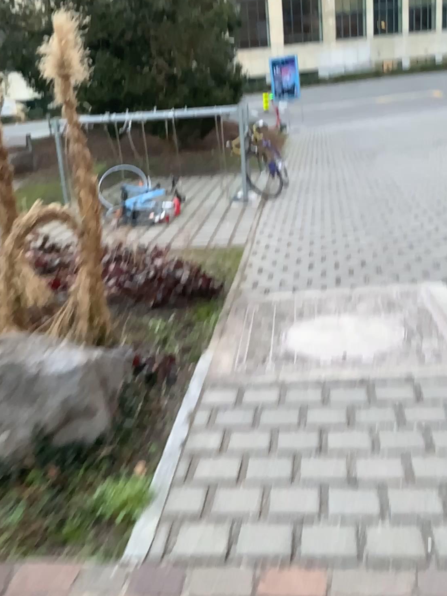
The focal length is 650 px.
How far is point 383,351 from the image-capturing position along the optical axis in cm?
338

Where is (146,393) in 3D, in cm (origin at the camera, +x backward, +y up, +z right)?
(-299, -44, -35)

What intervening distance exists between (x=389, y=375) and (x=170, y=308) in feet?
5.24

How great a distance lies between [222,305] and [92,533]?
7.50 feet

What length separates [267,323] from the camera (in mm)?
3976

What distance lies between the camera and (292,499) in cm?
223

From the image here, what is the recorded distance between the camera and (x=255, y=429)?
2.73 metres

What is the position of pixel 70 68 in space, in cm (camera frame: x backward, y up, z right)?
(-324, 116, -77)

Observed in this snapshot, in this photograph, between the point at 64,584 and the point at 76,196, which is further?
the point at 76,196

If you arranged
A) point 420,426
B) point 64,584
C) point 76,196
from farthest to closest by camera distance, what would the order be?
point 76,196 > point 420,426 > point 64,584

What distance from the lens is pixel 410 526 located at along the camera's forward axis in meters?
2.05

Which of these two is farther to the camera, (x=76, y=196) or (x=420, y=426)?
(x=76, y=196)

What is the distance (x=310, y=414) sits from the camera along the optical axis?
2826mm

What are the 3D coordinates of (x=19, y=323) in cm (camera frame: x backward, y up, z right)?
(-386, -15, -122)

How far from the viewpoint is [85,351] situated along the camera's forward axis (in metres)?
2.64

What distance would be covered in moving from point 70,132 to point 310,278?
7.05 feet

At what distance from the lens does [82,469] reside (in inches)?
98.9

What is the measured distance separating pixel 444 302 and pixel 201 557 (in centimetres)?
250

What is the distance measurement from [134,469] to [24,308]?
1.76m

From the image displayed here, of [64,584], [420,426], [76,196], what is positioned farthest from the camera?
[76,196]

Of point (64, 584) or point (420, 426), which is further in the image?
point (420, 426)

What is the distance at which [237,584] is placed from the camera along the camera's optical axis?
1913mm

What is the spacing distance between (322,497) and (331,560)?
0.26 metres
